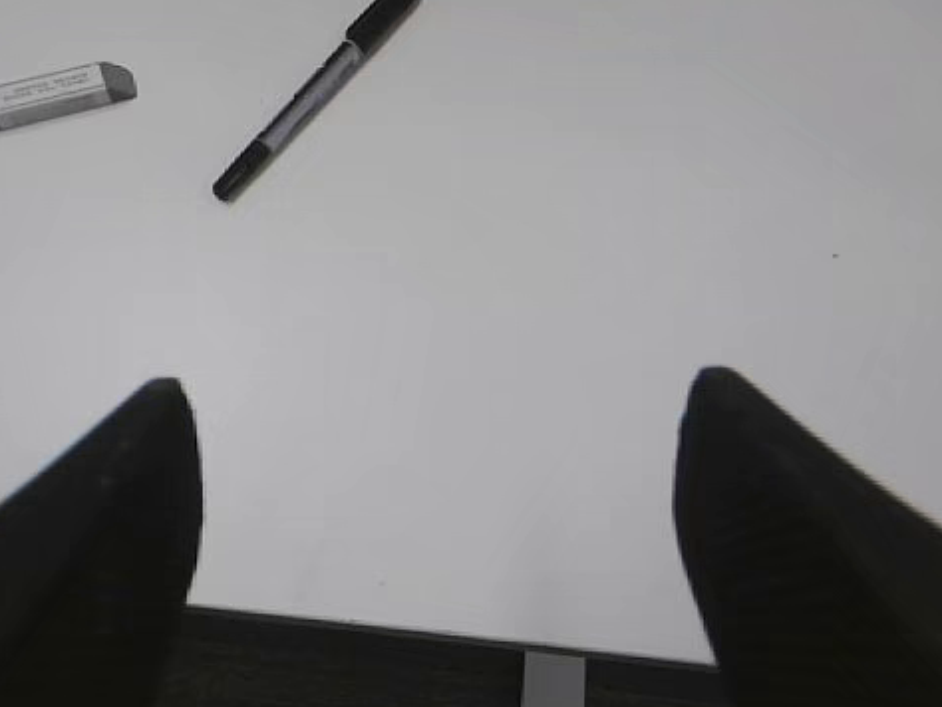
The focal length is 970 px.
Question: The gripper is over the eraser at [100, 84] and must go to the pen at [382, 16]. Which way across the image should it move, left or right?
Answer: right

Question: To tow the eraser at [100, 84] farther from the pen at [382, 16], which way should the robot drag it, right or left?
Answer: left

